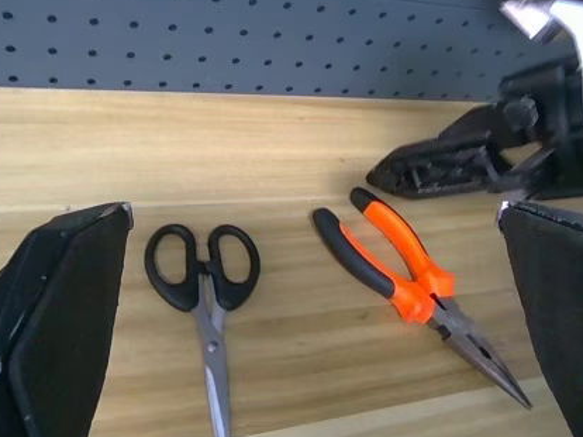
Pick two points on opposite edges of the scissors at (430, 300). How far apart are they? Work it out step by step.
Physical size ≈ 3.9 cm
Endpoints: (409, 322), (452, 279)
Size in pixels = sqrt((452 - 409)^2 + (322 - 279)^2) = 61 px
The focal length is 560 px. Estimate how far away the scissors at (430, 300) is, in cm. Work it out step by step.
Depth = focal length * physical size / size in pixels = 560 * 3.9 / 61 = 35.8 cm
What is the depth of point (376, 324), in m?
0.349
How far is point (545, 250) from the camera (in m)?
0.091
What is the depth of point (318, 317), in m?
0.342
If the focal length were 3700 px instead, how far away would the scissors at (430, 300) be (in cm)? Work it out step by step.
Depth = focal length * physical size / size in pixels = 3700 * 3.9 / 61 = 236.6 cm
